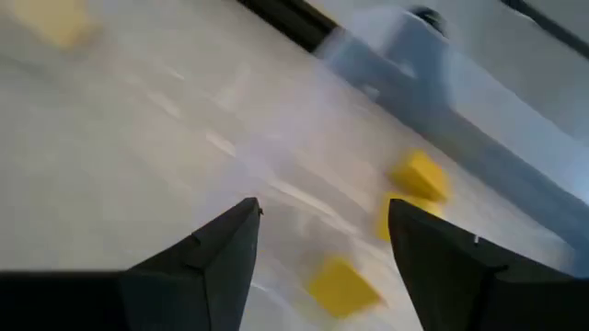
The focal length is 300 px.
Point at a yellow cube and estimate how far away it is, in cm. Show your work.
Position in the image: (340, 290)
Opposite edges: (321, 270), (360, 310)
Span in pixels = √((360 - 321)² + (310 - 270)²) = 56 px
Physical span ≈ 3.2 cm
Depth = focal length × physical span / span in pixels = 300 × 3.2 / 56 = 17.1 cm
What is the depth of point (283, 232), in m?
0.19
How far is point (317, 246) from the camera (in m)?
0.19
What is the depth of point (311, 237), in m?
0.20
